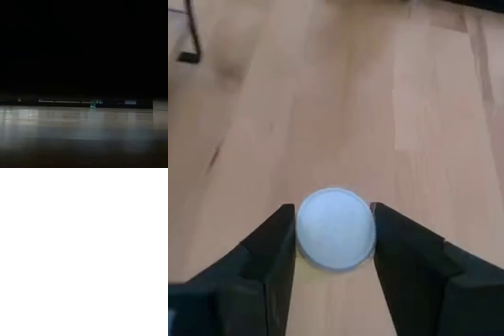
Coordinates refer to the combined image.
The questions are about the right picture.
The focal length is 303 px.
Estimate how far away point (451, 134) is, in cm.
28.0
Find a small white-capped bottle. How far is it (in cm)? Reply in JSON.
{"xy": [335, 229], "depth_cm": 9.3}
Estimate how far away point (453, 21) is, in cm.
37.2
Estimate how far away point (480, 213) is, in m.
0.243
